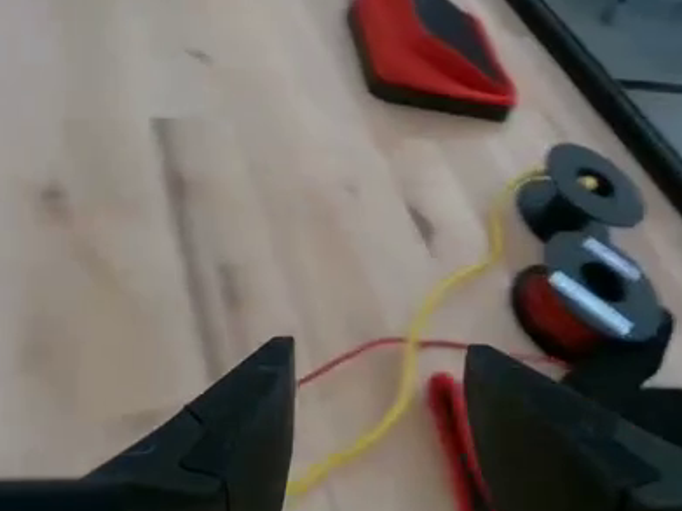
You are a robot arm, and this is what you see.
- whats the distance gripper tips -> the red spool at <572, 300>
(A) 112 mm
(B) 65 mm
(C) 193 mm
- (C) 193 mm
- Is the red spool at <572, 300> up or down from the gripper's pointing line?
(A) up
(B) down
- (B) down
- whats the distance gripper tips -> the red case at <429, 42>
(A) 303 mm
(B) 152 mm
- (A) 303 mm
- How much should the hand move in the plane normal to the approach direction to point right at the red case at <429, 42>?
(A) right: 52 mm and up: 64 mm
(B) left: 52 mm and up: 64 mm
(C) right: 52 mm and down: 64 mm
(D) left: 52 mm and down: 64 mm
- (A) right: 52 mm and up: 64 mm
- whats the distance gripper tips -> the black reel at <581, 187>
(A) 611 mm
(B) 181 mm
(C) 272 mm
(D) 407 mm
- (C) 272 mm
